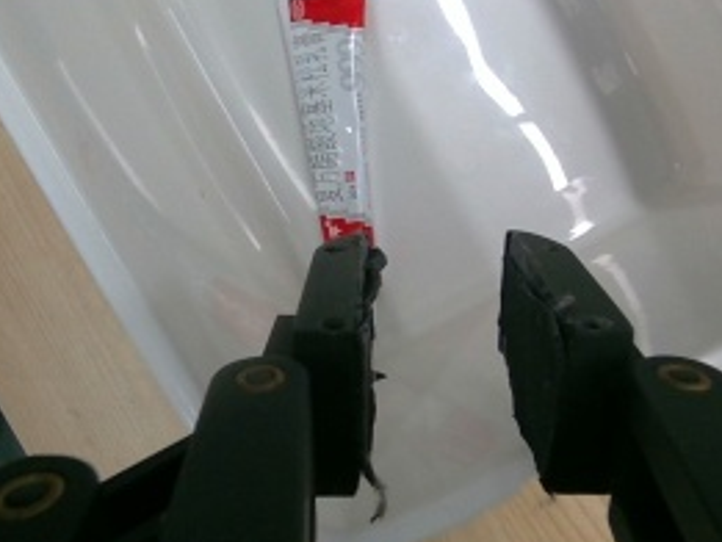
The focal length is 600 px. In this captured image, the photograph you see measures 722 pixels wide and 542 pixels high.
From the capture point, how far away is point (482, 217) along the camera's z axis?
240 millimetres

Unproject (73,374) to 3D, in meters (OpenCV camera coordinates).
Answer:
(-0.123, 0.044, 0.264)

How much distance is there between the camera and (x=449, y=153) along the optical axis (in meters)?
0.24

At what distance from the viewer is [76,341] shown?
10.31 inches

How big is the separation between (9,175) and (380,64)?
160mm

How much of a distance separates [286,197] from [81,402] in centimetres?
12.6

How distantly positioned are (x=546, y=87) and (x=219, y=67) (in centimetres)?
13.0

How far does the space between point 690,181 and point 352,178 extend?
0.14 m

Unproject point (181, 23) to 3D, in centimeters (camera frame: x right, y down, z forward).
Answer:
(-7.1, -9.8, 23.8)

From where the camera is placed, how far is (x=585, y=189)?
0.775 feet

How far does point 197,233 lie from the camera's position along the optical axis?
247 millimetres

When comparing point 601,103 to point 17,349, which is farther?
point 17,349

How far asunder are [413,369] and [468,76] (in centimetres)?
12.0

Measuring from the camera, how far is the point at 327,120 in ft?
0.78

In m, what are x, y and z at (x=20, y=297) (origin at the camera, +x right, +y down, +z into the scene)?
(-0.144, 0.011, 0.261)

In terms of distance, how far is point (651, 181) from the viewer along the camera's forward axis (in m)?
0.23

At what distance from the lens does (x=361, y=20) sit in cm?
23.1

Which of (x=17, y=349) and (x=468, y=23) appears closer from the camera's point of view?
(x=468, y=23)

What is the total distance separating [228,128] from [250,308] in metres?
0.07

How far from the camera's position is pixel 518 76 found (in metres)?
0.23
